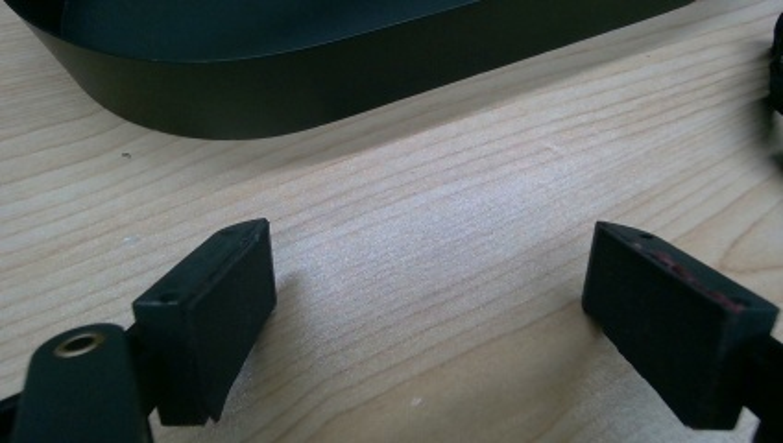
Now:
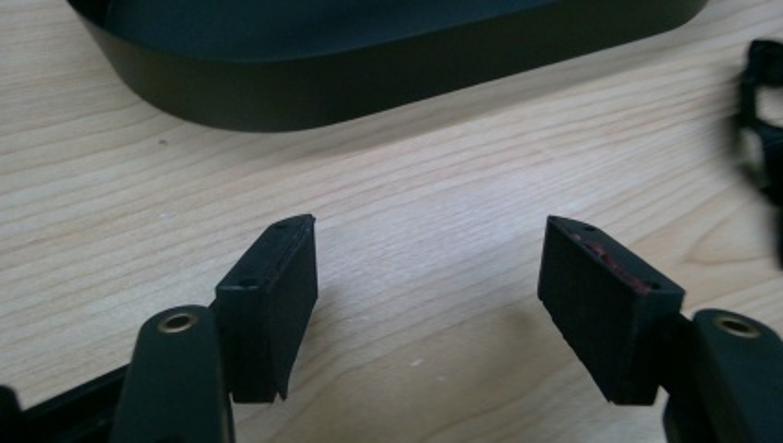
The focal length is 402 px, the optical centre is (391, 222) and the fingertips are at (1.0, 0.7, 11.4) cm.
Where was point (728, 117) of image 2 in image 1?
[758, 101]
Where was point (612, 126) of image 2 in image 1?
[627, 116]
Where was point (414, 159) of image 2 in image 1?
[407, 163]
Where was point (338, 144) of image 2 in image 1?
[323, 149]
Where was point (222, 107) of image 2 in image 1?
[189, 114]
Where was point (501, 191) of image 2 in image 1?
[505, 196]
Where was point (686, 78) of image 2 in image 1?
[707, 58]
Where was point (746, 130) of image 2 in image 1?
[777, 113]
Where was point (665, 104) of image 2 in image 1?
[685, 88]
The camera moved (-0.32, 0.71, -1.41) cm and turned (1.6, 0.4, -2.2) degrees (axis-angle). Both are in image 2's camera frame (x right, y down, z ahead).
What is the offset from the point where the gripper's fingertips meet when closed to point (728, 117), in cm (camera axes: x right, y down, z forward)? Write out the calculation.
In image 1: (758, 101)
Lens distortion: small
Corrected for the turn = (758, 101) rotated by (-1.6, -0.4, 2.2) degrees = (754, 128)
Parallax in x = 754 − 728 = 26 px
Pixels from centre = 754 − 391 = 363 px
Depth = (focal length × move right − pixels from centre × move ahead) ÷ parallax = (402 × (-0.32) − 363 × (-1.41)) ÷ 26 = (-128.64 − (-511.83)) ÷ 26 = 383.19 ÷ 26 = 14.7 cm
Right of the camera ≈ 12.5 cm
Down from the camera ≈ -3.9 cm
Offset = (right, down, depth) − fingertips = (12.5, -3.9, 14.7) − (1.0, 0.7, 11.4) = (11.5, -4.6, 3.3) cm
Between the fingers? no
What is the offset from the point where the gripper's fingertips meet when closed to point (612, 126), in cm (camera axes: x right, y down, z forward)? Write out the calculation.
In image 1: (627, 116)
Lens distortion: small
Corrected for the turn = (627, 116) rotated by (-1.6, -0.4, 2.2) degrees = (625, 137)
Parallax in x = 625 − 612 = 13 px
Pixels from centre = 625 − 391 = 234 px
Depth = (focal length × move right − pixels from centre × move ahead) ÷ parallax = (402 × (-0.32) − 234 × (-1.41)) ÷ 13 = (-128.64 − (-329.94)) ÷ 13 = 201.3 ÷ 13 = 15.5 cm
Right of the camera = (x − centre x) × depth ÷ focal length = (612 − 391) × 15.5 ÷ 402 = 8.5 cm
Down from the camera = (y − centre y) × depth ÷ focal length = (126 − 222) × 15.5 ÷ 402 = -3.7 cm
Offset = (right, down, depth) − fingertips = (8.5, -3.7, 15.5) − (1.0, 0.7, 11.4) = (7.5, -4.4, 4.1) cm
Between the fingers? no
